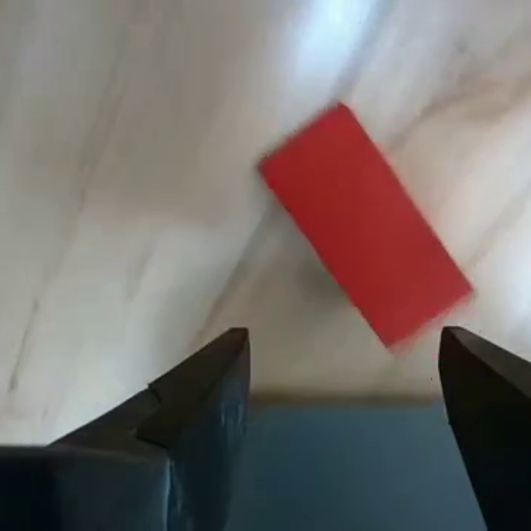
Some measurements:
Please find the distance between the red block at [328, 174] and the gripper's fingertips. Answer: About 4.8 centimeters
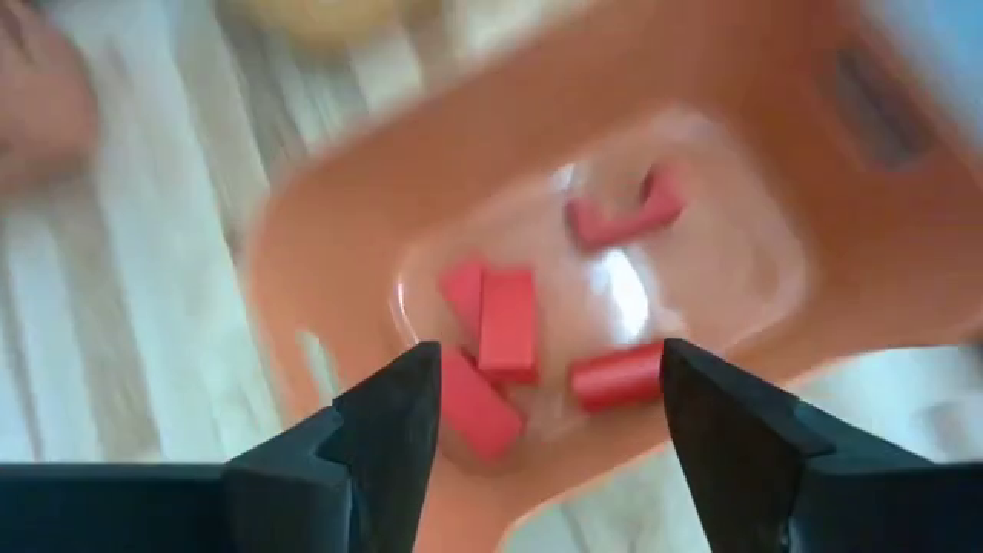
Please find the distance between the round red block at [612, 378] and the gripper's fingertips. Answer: About 15.7 centimeters
